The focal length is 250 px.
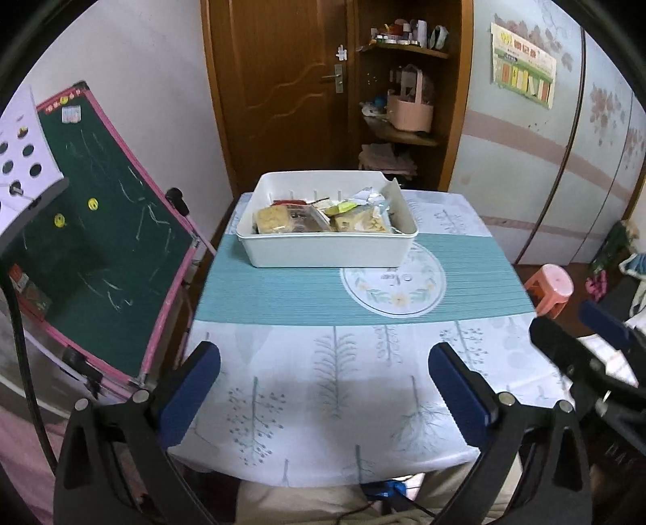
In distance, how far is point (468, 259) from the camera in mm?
463

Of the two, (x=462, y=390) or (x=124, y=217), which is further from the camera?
(x=124, y=217)

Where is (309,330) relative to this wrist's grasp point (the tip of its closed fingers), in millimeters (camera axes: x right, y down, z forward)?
(-18, 51, 242)

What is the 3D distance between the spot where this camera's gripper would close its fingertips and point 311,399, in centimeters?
21.6

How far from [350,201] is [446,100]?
2.399ft

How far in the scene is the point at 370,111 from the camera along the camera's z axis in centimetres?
113.1

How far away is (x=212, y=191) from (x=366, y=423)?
1525 mm

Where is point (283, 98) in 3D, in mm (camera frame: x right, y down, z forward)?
(-228, -1066, 1222)

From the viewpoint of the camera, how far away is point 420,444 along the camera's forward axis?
0.811 ft

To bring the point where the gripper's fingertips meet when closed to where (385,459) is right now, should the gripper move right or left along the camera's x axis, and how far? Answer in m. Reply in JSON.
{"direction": "right", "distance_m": 0.080}

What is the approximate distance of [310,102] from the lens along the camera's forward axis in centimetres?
124.1

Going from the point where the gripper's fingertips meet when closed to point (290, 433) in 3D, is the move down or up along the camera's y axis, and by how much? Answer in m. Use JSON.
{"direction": "down", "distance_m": 0.169}

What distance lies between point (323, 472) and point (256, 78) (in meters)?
1.710

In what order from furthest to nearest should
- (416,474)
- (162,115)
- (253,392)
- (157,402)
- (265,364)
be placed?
(162,115) → (265,364) → (253,392) → (416,474) → (157,402)

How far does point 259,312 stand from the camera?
0.396 m

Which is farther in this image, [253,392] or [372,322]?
[372,322]

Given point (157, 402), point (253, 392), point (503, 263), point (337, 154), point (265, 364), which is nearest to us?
point (157, 402)

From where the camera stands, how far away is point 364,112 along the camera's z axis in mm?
1136

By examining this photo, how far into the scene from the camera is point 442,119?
0.802 m

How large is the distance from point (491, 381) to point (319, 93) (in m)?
1.558

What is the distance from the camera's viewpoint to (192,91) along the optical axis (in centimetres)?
93.4

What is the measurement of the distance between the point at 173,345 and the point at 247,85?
151.8 centimetres

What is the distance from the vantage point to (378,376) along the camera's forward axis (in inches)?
12.57

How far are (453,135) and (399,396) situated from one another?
965 mm

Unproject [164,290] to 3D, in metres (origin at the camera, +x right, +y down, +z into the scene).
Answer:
(-0.420, 0.045, 0.573)

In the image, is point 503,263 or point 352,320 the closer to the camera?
point 352,320

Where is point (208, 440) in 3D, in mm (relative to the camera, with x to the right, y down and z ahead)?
(-152, 224, 255)
